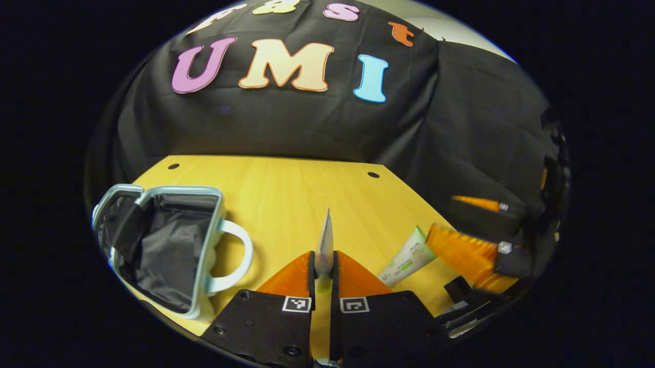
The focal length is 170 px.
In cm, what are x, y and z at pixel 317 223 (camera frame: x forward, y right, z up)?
(36.5, -2.2, -9.7)

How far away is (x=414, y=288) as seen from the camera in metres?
0.224

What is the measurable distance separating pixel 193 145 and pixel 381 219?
0.807 metres

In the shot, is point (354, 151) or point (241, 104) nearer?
point (241, 104)

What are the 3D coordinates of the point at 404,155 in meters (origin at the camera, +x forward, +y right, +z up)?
(0.851, 0.445, 0.201)

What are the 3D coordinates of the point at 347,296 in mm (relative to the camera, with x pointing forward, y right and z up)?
(71, 11, -69)

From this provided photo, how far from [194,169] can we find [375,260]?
0.668m

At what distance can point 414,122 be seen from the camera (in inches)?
28.71

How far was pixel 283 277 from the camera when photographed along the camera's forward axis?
8.9cm

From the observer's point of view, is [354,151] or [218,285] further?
[354,151]

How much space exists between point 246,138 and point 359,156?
533 mm

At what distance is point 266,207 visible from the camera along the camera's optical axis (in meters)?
0.384

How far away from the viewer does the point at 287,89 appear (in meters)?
0.509

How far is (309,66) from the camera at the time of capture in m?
0.461

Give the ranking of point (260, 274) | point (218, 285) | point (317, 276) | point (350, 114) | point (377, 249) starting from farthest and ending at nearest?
point (350, 114) → point (377, 249) → point (260, 274) → point (218, 285) → point (317, 276)

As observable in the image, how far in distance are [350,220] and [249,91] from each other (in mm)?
615

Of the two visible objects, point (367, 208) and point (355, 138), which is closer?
point (367, 208)

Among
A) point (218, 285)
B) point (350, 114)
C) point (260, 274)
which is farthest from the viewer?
point (350, 114)

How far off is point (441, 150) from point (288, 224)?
2.741 ft

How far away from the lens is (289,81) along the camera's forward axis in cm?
48.7

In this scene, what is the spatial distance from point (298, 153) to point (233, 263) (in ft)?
1.876

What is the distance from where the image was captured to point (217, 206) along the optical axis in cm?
24.2

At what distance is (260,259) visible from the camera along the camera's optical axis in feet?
0.819
